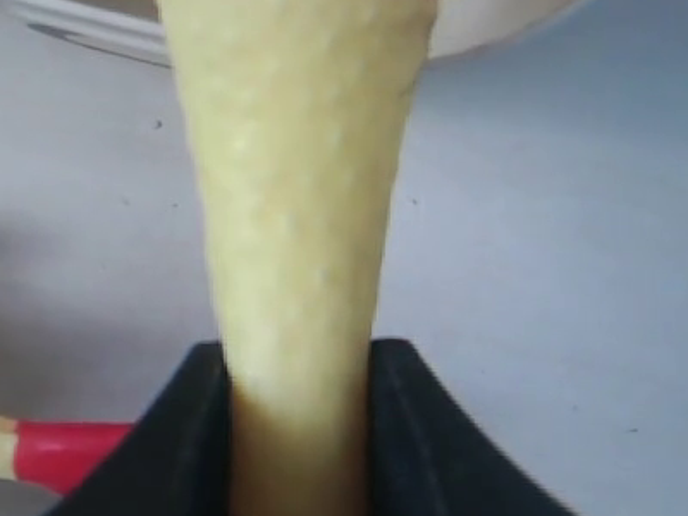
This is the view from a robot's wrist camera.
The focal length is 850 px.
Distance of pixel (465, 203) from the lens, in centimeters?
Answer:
approx. 29.2 cm
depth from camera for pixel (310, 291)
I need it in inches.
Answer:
approx. 4.0 in
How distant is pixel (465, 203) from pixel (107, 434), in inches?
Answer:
approx. 5.9 in
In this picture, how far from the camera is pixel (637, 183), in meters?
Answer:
approx. 0.299 m
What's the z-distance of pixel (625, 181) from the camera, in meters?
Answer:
approx. 0.298 m
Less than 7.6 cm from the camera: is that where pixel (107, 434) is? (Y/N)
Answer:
N
